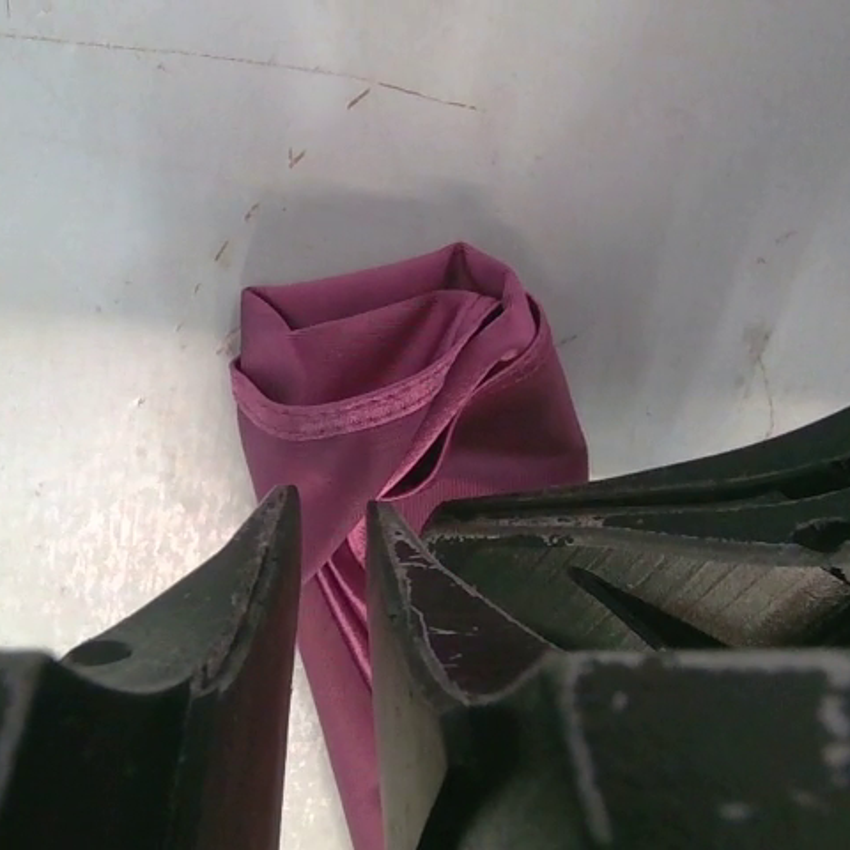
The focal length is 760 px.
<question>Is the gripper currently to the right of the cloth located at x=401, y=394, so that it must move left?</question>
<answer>No</answer>
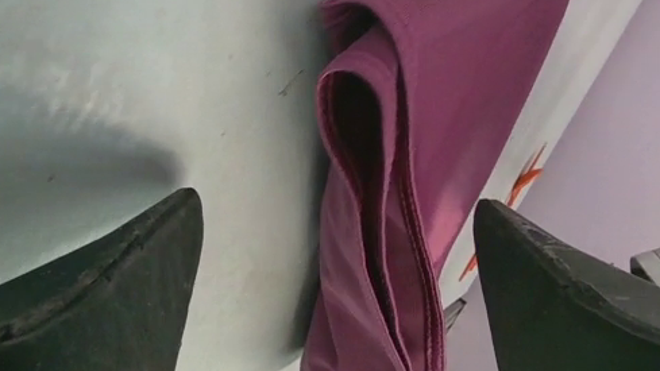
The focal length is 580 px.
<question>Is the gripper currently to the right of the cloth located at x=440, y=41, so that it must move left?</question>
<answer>No</answer>
